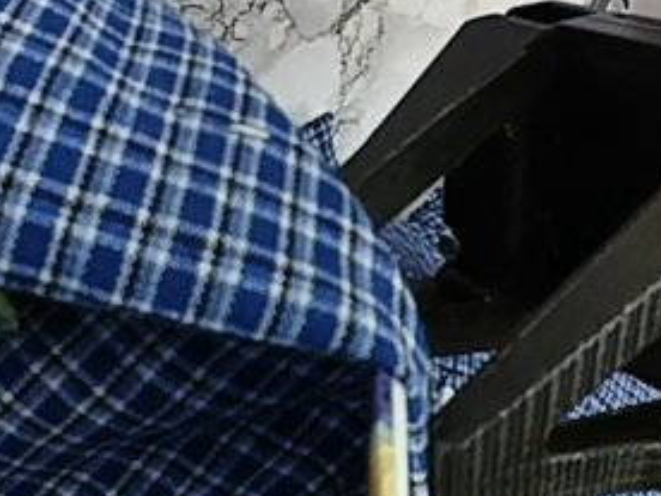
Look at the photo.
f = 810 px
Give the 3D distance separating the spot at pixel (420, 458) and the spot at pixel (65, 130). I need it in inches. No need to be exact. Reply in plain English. The 3D distance between the spot at pixel (420, 458) and the spot at pixel (65, 130) comes to 2 inches.
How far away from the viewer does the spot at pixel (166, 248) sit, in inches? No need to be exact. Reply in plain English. The spot at pixel (166, 248) appears at a camera distance of 3 inches.
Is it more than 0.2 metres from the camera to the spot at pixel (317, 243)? No.
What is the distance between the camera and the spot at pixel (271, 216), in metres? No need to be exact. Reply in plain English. The camera is separated from the spot at pixel (271, 216) by 0.09 metres.
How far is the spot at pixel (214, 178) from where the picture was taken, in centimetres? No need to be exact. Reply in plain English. Along the camera's viewing axis, the spot at pixel (214, 178) is 9 centimetres out.
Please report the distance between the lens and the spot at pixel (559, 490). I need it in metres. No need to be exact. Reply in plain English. From the viewpoint of this photo, the spot at pixel (559, 490) is 0.10 metres away.
